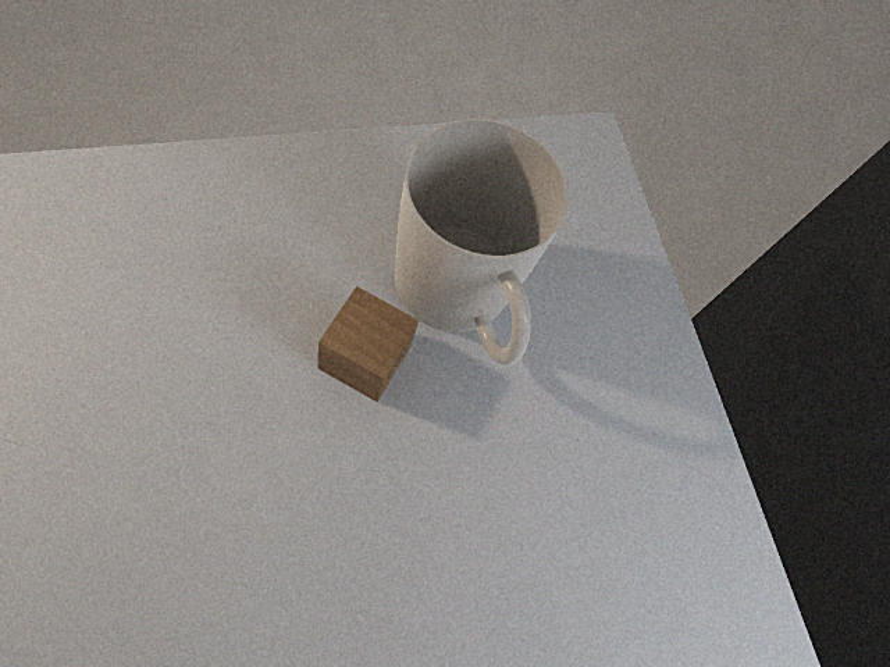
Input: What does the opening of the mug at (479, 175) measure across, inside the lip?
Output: 0.088 m.
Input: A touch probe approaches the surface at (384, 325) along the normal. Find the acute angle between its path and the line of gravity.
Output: 0 degrees.
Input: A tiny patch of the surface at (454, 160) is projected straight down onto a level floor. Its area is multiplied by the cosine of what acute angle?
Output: 88 degrees.
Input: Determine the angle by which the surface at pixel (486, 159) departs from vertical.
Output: 2 degrees.
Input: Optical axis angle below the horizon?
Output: 64 degrees.
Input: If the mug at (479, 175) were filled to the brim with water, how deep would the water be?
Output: 0.105 m.
